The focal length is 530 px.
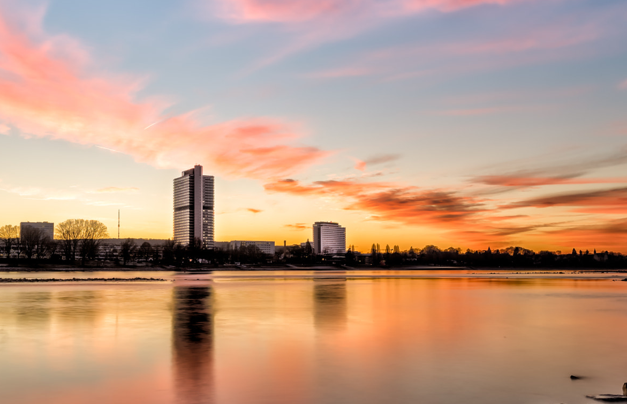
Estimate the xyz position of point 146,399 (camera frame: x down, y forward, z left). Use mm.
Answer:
(4377, 11139, 3690)

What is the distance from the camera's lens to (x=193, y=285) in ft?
222

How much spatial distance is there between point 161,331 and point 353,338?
822 centimetres

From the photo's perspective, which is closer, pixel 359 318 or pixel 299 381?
pixel 299 381

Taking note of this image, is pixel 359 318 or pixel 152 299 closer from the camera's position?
pixel 359 318

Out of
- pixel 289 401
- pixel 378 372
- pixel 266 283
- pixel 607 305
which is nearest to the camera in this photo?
pixel 289 401

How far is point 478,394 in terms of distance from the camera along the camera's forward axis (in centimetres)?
1222

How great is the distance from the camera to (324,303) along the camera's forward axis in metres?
40.5

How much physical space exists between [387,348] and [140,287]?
46.3m

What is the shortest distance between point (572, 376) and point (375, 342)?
24.5 feet

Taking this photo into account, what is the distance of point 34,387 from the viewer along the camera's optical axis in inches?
470

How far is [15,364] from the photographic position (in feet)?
47.9

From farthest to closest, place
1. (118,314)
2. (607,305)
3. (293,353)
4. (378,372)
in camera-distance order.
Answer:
(607,305) → (118,314) → (293,353) → (378,372)

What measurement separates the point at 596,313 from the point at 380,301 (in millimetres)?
14820

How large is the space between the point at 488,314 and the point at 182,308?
18.9m

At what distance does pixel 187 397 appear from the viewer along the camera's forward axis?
11.4m

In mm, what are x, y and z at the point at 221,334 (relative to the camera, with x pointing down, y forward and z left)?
(5689, 22006, 3967)

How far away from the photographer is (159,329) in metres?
23.0

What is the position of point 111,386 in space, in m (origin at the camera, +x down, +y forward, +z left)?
(4.55, 12.34, 4.97)

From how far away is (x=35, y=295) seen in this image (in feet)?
146

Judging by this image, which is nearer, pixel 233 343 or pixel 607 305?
pixel 233 343

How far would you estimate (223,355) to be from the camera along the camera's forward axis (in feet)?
55.3

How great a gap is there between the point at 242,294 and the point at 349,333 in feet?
90.6
